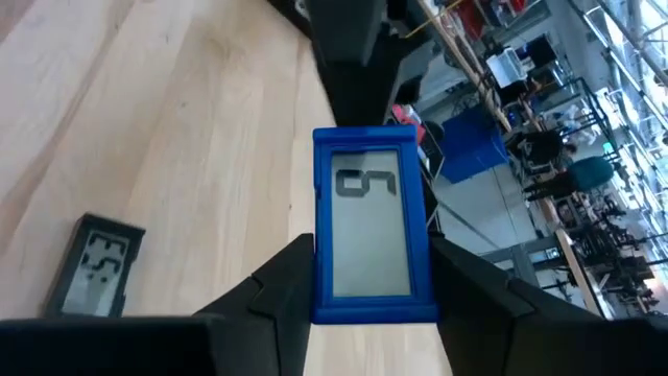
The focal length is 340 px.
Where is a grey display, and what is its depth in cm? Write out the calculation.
Location: (370, 249)
Endpoints: (368, 153), (371, 296)
Size in pixels = sqrt((371 - 368)^2 + (296 - 153)^2) = 143 px
Real size ≈ 4.5 cm
Depth = focal length * real size / size in pixels = 340 * 4.5 / 143 = 10.7 cm
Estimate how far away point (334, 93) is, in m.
0.148
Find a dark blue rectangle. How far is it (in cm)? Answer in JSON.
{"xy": [407, 308], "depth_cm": 9.0}
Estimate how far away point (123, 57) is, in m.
0.262
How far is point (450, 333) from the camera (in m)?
0.083
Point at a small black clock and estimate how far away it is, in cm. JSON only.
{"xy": [105, 241], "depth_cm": 19.5}
